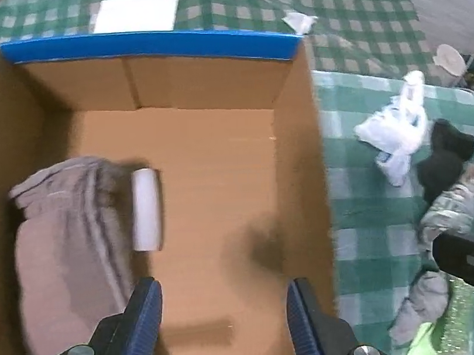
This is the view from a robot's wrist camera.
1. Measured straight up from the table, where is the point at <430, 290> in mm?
30
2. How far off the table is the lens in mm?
297
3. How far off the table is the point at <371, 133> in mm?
31
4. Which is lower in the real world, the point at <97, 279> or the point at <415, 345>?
point at <415, 345>
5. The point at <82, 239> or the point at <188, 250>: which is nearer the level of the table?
point at <188, 250>
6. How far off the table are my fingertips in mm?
162
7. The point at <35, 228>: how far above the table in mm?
64
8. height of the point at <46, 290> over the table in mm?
59
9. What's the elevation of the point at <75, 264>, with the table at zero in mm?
53
